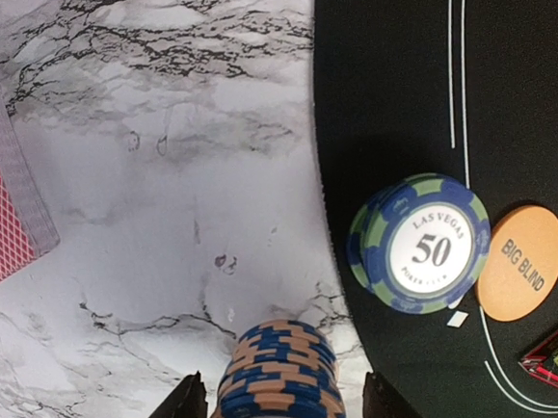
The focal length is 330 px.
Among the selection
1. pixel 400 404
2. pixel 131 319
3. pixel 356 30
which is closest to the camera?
pixel 400 404

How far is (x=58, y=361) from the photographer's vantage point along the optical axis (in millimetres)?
118

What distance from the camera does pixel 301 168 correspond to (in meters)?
0.10

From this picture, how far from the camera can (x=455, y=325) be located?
4.38 inches

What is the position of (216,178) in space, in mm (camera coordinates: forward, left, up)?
(100, 20, 10)

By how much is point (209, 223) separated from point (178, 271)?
0.02 m

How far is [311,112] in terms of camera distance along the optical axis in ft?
0.31

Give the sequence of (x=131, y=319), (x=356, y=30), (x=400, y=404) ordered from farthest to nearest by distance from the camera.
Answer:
(x=131, y=319), (x=356, y=30), (x=400, y=404)

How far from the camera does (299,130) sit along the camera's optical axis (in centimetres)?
9.7

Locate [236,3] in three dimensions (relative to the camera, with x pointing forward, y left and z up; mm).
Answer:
(88, 13, 65)

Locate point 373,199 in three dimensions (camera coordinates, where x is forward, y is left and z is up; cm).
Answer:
(9.6, -2.9, 0.3)

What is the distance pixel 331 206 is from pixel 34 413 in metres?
0.21

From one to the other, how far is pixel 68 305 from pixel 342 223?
113mm

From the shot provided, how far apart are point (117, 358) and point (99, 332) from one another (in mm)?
14

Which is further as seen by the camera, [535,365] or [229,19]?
[535,365]

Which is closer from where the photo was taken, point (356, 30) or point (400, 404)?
point (400, 404)

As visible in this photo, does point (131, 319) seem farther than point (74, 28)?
Yes

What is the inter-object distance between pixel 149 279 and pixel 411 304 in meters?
0.09

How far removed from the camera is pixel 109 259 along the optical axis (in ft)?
0.35

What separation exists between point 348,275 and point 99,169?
9.2 cm

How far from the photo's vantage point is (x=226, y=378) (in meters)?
0.09

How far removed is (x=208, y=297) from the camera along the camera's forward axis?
0.11m

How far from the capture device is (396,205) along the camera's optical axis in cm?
7.9
